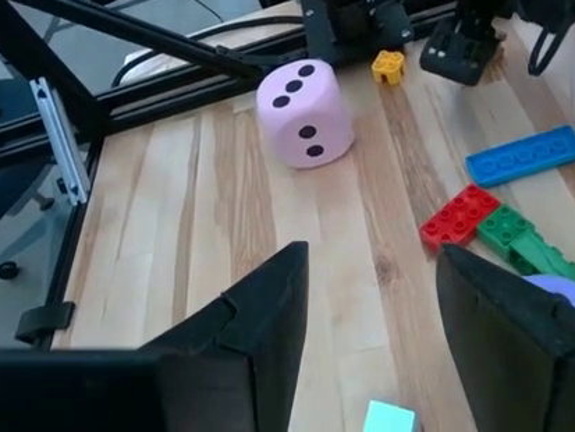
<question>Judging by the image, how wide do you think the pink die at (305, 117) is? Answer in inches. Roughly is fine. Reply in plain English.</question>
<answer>The physical width of the pink die at (305, 117) comes out to 3 inches.</answer>
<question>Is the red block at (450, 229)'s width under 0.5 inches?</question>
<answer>no</answer>
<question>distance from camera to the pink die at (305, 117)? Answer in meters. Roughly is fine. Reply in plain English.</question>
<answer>The depth of the pink die at (305, 117) is 0.42 meters.</answer>
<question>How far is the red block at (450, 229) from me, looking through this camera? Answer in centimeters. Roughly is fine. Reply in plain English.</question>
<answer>The range from the camera to the red block at (450, 229) is 37 centimeters.</answer>
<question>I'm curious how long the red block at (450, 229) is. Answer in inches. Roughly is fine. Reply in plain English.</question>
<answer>At full length, the red block at (450, 229) measures close to 3 inches.</answer>
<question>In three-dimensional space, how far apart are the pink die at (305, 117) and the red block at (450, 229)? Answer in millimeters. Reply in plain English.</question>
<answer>Between the pink die at (305, 117) and the red block at (450, 229), the distance is 163 millimeters.</answer>
